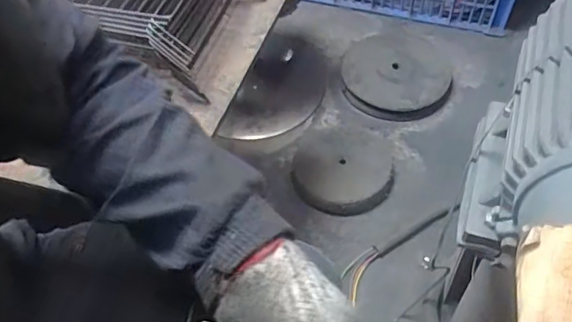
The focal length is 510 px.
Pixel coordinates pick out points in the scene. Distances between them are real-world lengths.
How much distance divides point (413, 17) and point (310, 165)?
66.8 cm

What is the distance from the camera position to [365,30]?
4.875 ft

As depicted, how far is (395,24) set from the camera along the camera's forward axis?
57.78 inches

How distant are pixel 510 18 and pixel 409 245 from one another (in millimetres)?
794

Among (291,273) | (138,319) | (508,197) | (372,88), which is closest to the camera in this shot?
(291,273)

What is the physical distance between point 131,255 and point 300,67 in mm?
954

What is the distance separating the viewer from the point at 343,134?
1.19 meters

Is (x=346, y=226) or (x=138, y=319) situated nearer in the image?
(x=138, y=319)

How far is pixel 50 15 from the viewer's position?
1.165ft

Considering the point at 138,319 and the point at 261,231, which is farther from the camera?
the point at 138,319

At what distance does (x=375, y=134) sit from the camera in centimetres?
122.9

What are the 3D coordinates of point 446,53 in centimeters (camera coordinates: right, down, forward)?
(45.2, -30.3, 140.6)

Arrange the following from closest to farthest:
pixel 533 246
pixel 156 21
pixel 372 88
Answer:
pixel 533 246 → pixel 156 21 → pixel 372 88

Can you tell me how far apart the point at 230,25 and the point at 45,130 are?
0.40 meters

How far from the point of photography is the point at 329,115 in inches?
50.07

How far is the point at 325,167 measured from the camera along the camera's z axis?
45.16 inches

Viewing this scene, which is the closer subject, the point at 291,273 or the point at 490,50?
the point at 291,273

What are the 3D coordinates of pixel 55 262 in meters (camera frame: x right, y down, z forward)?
(-0.213, 0.095, 0.504)

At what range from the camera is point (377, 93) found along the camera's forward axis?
1.29m

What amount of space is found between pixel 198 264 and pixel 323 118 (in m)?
0.94

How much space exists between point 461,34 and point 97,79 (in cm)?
133.1

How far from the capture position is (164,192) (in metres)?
0.37

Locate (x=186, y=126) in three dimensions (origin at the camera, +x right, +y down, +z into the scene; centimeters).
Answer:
(-7.6, -2.6, 41.0)
